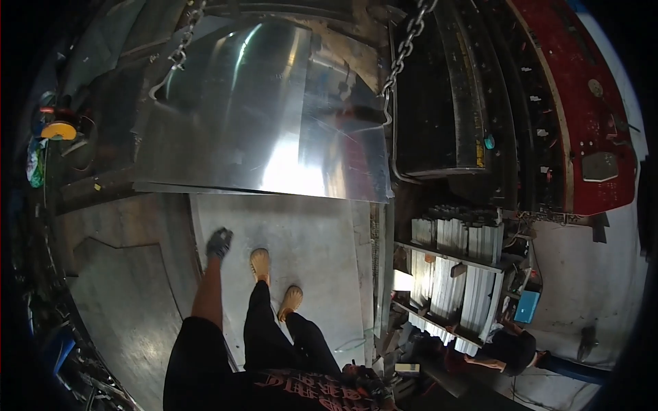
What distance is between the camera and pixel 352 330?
1525 millimetres

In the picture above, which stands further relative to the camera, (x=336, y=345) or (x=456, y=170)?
(x=336, y=345)

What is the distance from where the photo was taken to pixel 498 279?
840mm

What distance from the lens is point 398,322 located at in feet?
6.07

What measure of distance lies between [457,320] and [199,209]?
1.84 m

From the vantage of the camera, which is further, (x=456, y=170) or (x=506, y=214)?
(x=506, y=214)

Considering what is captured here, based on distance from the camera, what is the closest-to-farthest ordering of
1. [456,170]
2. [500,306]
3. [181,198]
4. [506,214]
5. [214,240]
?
[214,240] → [181,198] → [456,170] → [506,214] → [500,306]

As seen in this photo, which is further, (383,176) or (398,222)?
(398,222)

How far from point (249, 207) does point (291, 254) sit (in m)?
0.40

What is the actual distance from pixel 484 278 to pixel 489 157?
27.90 inches

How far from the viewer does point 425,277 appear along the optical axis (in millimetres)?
1479

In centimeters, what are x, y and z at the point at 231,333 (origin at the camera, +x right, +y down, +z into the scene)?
(-71.6, 88.6, 117.4)

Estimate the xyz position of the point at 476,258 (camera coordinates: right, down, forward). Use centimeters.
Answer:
(86.0, 29.9, 102.0)

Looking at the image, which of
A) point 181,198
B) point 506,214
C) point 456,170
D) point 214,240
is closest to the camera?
point 214,240

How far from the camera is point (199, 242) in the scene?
1094mm

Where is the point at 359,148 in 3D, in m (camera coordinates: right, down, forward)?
(0.141, -0.313, 1.066)

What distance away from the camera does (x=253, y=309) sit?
0.84 metres

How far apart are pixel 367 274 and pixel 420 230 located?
549 mm

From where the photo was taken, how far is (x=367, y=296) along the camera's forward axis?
1.61 meters

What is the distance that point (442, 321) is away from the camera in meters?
1.25

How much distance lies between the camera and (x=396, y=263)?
66.73 inches

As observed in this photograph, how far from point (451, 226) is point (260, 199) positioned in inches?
47.75

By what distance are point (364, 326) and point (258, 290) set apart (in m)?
1.07
